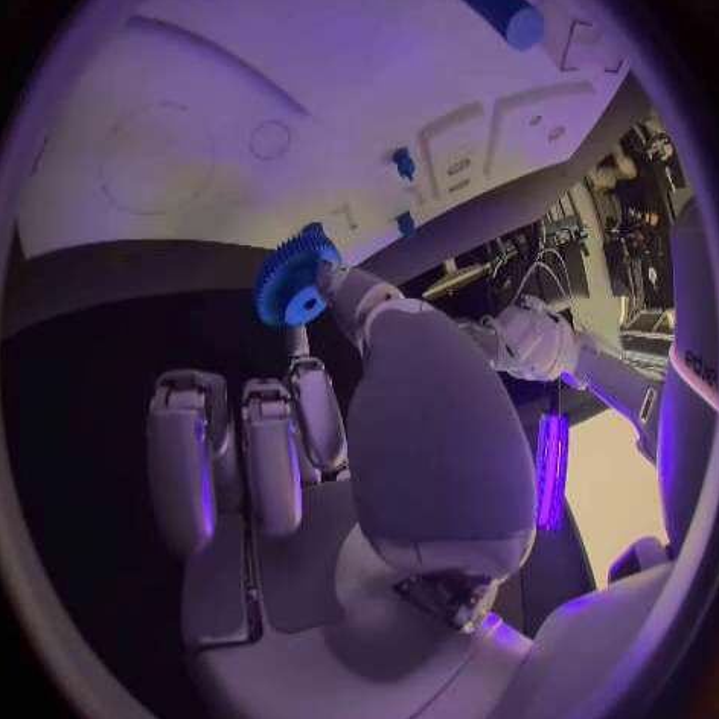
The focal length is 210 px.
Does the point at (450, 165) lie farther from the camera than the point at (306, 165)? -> yes
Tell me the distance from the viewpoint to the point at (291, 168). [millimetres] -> 113 mm
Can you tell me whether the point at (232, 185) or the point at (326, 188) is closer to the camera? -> the point at (232, 185)
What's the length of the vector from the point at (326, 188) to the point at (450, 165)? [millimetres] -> 121 mm
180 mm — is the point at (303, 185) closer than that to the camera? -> yes
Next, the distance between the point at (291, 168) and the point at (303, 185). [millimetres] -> 21 mm
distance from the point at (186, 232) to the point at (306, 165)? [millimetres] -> 98 mm
